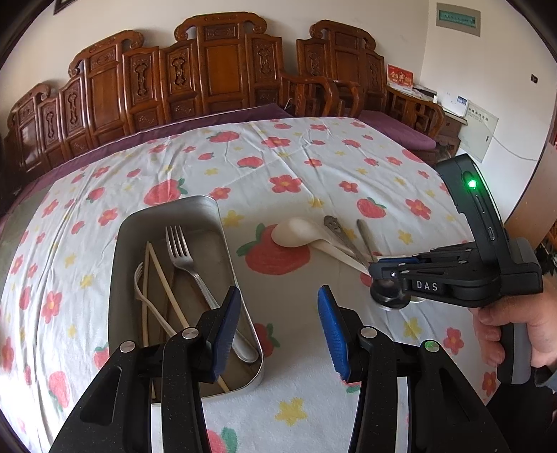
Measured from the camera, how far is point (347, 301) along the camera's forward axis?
8.43 inches

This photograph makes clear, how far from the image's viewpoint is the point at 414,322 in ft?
0.628

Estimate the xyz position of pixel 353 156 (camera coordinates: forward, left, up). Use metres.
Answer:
(0.461, -0.171, 0.161)

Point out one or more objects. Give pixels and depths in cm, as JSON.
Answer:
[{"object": "metal tray", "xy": [209, 215], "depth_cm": 25.9}]

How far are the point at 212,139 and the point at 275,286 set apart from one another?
1.402ft

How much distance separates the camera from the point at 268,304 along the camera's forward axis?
0.211 metres

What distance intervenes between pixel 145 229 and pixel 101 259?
9.6cm

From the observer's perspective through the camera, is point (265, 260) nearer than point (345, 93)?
Yes

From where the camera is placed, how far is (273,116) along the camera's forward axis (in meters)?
0.982

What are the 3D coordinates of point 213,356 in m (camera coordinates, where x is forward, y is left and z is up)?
(0.068, 0.024, -0.047)

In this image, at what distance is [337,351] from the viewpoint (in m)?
0.075

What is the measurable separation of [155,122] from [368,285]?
4.177ft

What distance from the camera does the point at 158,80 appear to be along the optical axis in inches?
34.18

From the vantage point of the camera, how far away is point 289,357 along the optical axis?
17.2 centimetres

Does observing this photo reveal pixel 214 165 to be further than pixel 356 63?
No

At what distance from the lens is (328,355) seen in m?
0.172

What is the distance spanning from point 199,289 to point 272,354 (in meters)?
0.102

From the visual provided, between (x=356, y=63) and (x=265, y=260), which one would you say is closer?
(x=265, y=260)
